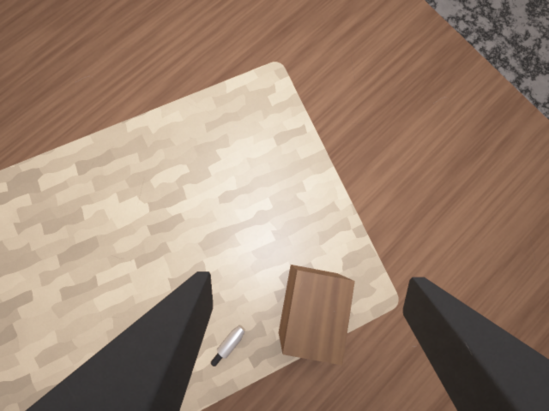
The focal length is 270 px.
Which is closer: the surface at (485, 32), the plug at (228, 344)?
A. the surface at (485, 32)
B. the plug at (228, 344)
B.

the depth at the surface at (9, 405)?
A. 0.30 m
B. 0.21 m
C. 0.10 m
D. 0.14 m
B.

What is the distance between the camera and the block at (316, 314)?
A. 0.33 m
B. 0.19 m
B.

